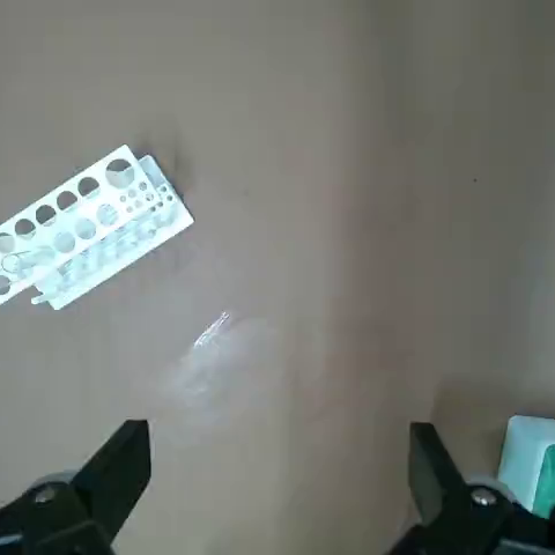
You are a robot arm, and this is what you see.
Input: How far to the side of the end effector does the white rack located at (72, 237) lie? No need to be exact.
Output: 25 cm to the left
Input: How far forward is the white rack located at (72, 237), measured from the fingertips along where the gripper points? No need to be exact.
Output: 33 cm
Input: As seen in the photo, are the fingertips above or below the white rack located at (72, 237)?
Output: below
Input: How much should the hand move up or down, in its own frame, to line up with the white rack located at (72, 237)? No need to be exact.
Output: 6 cm up
